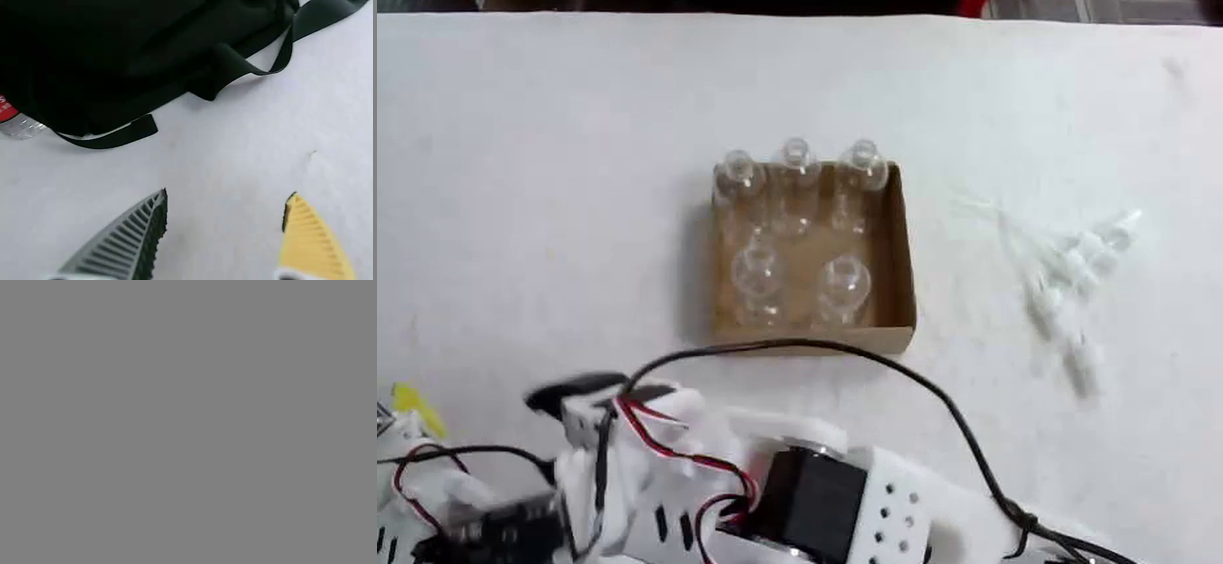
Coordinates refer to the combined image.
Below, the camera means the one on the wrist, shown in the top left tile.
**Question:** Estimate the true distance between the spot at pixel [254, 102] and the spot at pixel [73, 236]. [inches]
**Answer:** About 7.3 inches, straight-line.

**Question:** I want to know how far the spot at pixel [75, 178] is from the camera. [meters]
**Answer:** Estimated at 0.232 meters.

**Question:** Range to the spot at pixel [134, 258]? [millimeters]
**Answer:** Maybe 85 millimeters.

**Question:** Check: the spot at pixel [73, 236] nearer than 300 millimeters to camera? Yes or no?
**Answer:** Yes.

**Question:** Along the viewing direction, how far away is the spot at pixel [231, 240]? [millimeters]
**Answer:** Its depth is about 172 millimeters.

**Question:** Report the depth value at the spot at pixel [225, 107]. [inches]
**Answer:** 9.6 inches or so.

